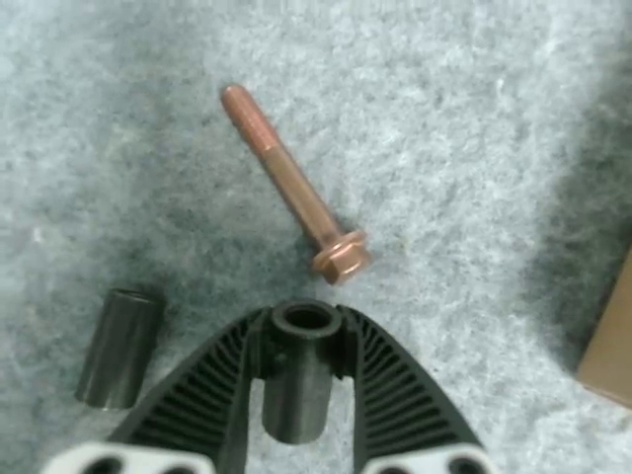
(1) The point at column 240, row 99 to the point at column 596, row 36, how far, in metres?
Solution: Around 0.118m.
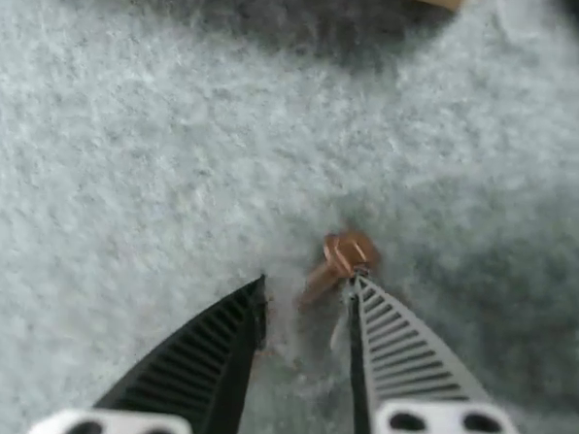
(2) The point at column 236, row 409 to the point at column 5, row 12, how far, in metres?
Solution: Around 0.179m.
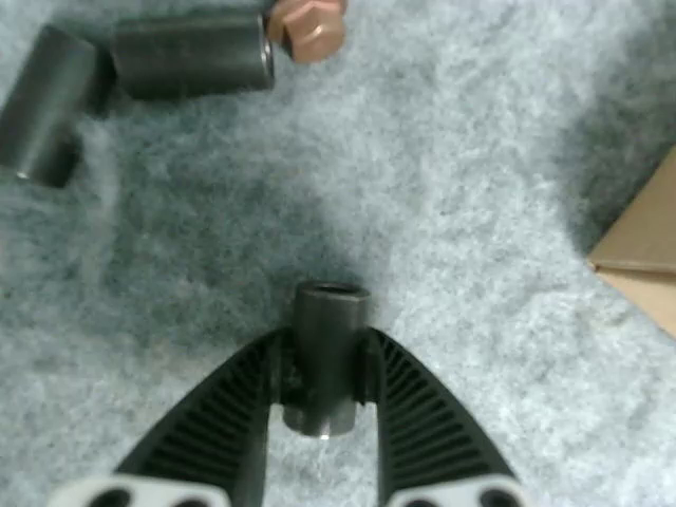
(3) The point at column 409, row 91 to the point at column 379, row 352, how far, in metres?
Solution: Around 0.065m.
